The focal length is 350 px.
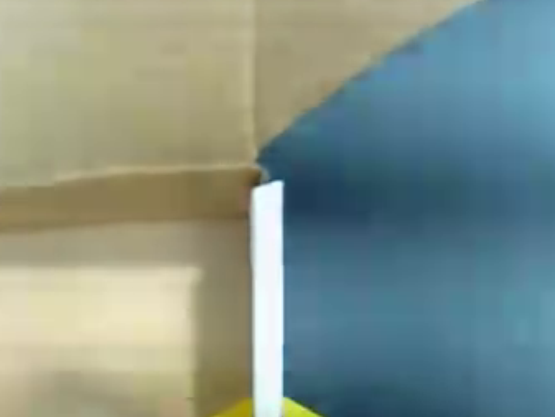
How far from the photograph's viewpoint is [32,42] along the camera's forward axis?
0.378 ft

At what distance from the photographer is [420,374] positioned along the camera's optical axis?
0.106 metres

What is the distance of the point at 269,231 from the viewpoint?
0.222 feet

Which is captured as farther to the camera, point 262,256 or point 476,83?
point 476,83

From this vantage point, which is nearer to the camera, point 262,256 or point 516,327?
point 262,256

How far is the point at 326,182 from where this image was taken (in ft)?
0.368

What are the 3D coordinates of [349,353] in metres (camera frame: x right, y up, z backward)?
(0.025, -0.047, -0.106)

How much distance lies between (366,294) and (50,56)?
15.8cm

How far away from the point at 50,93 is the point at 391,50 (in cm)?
13.3

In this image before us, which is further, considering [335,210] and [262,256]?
[335,210]

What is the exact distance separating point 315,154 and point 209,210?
0.128 feet

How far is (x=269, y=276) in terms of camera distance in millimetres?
66

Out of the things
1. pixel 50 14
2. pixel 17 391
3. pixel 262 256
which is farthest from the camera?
pixel 50 14

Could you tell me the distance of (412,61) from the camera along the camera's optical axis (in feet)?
0.397

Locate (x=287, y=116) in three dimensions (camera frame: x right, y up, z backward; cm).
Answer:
(0.3, 3.1, -11.5)

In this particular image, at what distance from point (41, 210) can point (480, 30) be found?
7.76 inches

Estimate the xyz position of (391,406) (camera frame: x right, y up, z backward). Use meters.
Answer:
(0.042, -0.069, -0.104)

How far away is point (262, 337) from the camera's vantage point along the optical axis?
0.211ft

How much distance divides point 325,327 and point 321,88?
8.1 cm

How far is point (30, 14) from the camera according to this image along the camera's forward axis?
0.383 ft

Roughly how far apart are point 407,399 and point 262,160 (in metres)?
0.098

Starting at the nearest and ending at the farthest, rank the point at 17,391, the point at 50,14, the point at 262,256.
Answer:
the point at 262,256, the point at 17,391, the point at 50,14

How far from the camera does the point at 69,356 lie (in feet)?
0.322
